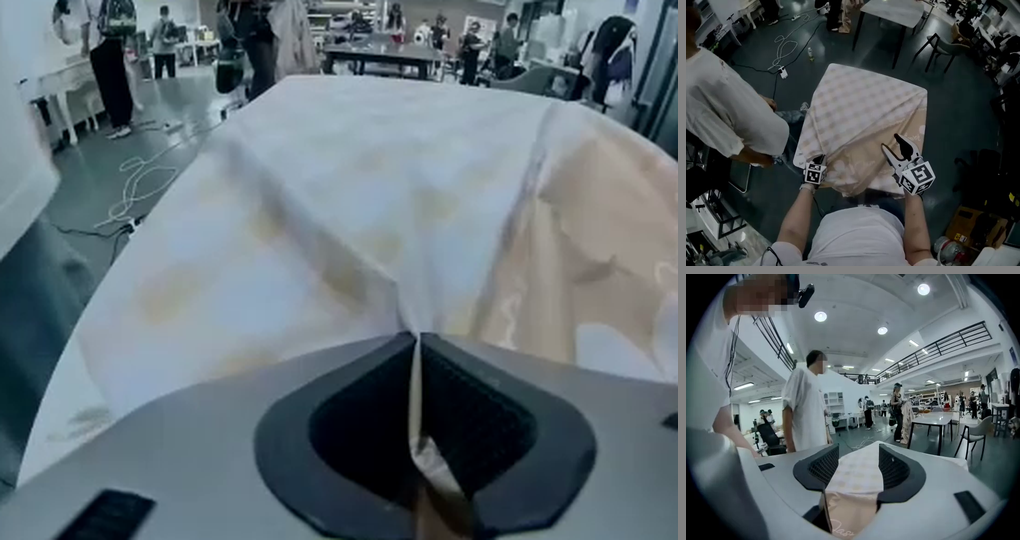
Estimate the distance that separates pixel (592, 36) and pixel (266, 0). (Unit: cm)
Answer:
366
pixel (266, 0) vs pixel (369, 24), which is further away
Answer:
pixel (369, 24)
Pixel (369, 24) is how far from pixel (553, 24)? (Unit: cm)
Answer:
305
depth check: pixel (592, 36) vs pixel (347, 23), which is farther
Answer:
pixel (347, 23)
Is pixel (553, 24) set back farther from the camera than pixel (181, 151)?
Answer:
Yes.
